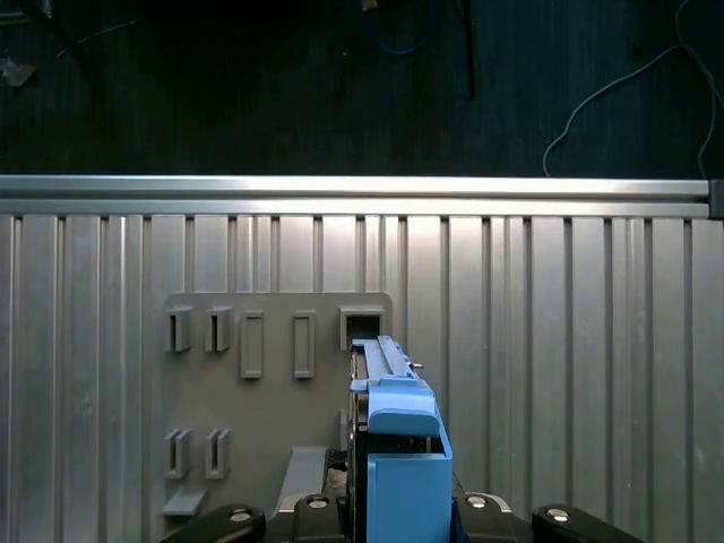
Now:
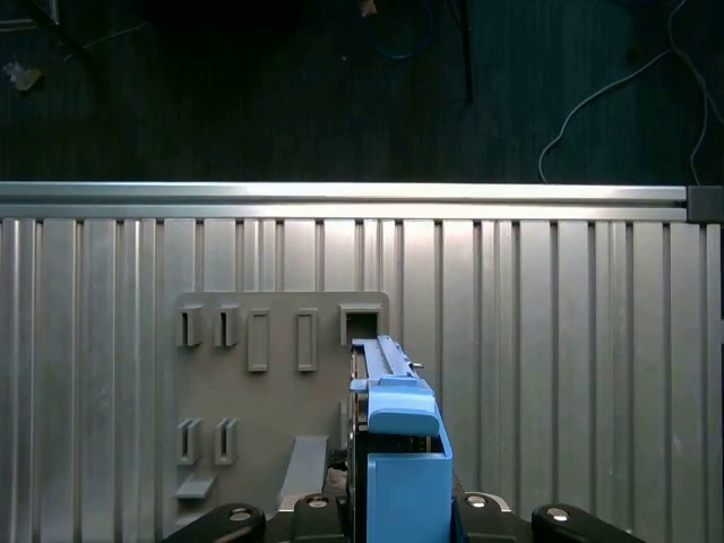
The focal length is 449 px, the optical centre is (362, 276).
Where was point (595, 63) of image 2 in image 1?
[601, 59]
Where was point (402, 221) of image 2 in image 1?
[405, 217]
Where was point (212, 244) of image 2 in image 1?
[203, 242]
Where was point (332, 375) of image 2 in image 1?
[330, 383]
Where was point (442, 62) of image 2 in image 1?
[445, 58]
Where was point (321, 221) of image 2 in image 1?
[320, 217]
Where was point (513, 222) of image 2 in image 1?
[524, 218]
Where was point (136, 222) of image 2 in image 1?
[121, 218]
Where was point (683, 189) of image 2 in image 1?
[706, 183]
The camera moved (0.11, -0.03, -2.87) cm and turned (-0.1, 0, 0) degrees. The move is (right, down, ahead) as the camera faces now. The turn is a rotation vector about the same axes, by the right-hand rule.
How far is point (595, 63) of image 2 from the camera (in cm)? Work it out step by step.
In image 1: (601, 59)
Lens distortion: small
With the camera's turn undone = (601, 59) rotated by (0.1, 0, 0) degrees = (601, 58)
Parallax in x = 601 − 595 = 6 px, too small to triangulate
Depth by eye ≈ 127.9 cm
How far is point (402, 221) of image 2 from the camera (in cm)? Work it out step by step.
In image 1: (405, 217)
Lens distortion: small
With the camera's turn undone = (405, 217) rotated by (0.1, 0, 0) degrees = (405, 216)
Parallax in y = 216 − 221 = -5 px, too small to triangulate
Depth by eye ≈ 45.1 cm
